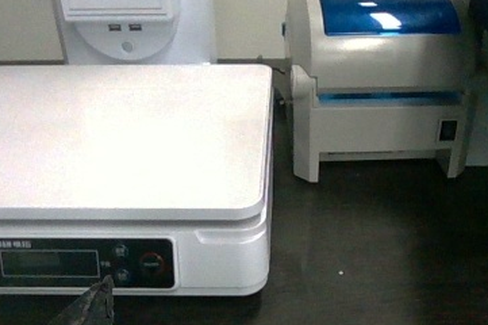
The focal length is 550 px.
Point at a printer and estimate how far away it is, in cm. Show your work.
Location: (380, 75)
Edges: (290, 82), (473, 77)
Span in the image = √((473 − 290)² + (82 − 77)²) = 183 px
Actual span ≈ 16.9 cm
Distance from the camera = focal length × actual span / span in the image = 550 × 16.9 / 183 = 50.8 cm
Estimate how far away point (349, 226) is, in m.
0.49
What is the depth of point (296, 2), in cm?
54.8
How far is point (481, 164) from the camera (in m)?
0.57
